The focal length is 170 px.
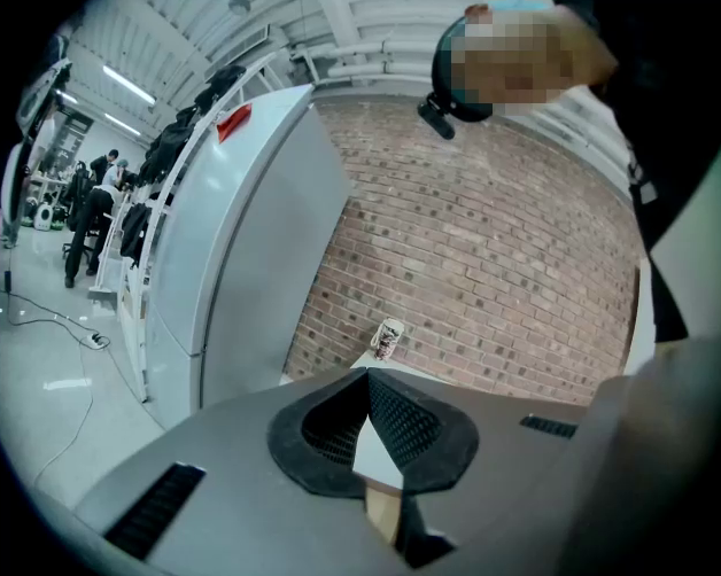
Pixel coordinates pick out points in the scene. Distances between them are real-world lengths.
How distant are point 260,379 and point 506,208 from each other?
1.474 m

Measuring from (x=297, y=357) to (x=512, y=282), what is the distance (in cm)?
118.0

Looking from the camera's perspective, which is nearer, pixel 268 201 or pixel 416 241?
pixel 268 201

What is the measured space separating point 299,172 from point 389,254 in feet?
1.737

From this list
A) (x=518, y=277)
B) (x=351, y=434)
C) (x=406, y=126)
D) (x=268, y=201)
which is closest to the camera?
(x=351, y=434)

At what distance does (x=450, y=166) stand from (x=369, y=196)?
0.493 meters

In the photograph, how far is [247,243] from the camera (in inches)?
16.79

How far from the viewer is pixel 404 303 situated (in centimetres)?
79.3

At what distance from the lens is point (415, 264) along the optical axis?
795 millimetres

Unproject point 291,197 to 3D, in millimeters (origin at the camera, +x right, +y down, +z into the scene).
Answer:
(-225, -291, 501)

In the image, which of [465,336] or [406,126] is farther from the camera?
[406,126]

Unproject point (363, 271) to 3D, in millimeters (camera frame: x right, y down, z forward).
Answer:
(14, -83, 856)

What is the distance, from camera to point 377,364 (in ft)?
2.217

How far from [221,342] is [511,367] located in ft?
3.899

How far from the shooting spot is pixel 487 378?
66.1 centimetres

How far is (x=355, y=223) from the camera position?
887 millimetres

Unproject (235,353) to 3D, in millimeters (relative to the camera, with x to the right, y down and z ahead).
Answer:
(-432, 231, 509)

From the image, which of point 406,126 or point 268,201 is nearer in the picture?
point 268,201

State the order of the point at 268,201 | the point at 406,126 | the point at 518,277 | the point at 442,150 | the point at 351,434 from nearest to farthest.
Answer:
the point at 351,434 → the point at 268,201 → the point at 518,277 → the point at 442,150 → the point at 406,126

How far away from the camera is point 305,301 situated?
0.925 metres

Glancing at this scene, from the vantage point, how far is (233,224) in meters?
0.360

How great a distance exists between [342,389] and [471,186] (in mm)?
1064

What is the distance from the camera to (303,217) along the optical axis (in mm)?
598
